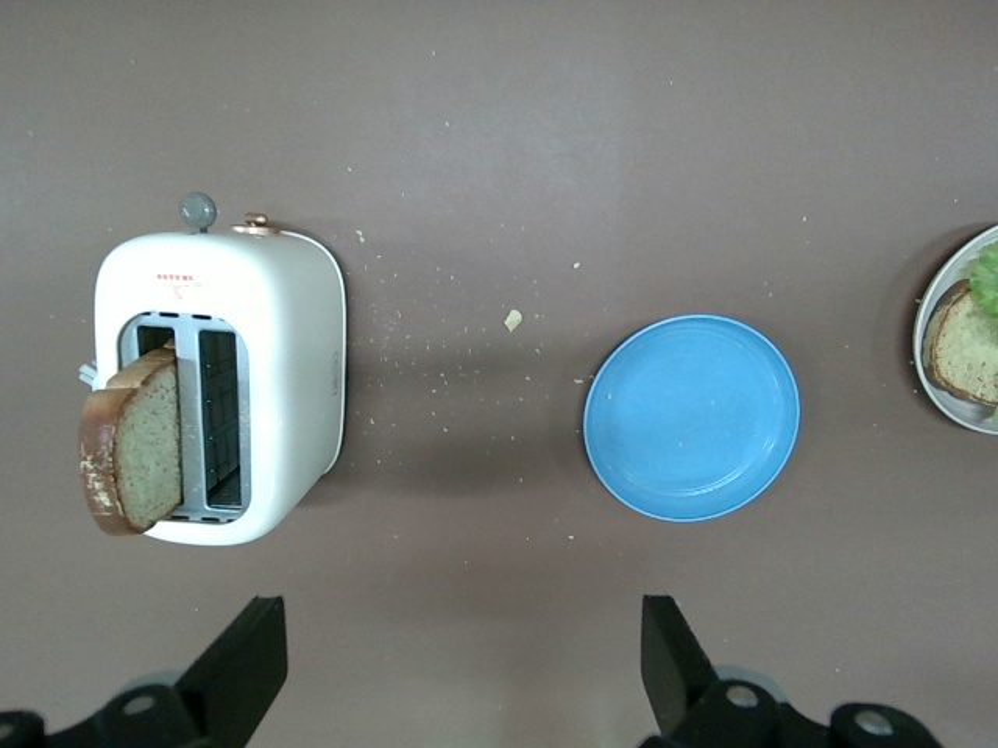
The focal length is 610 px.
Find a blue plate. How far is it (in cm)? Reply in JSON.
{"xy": [691, 419], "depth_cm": 57.0}
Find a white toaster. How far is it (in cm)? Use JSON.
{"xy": [247, 299], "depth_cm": 39.3}
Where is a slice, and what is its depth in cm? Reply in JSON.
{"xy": [130, 427], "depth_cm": 36.1}
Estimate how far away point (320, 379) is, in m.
0.48
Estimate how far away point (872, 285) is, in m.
0.55
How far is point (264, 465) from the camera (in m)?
0.42
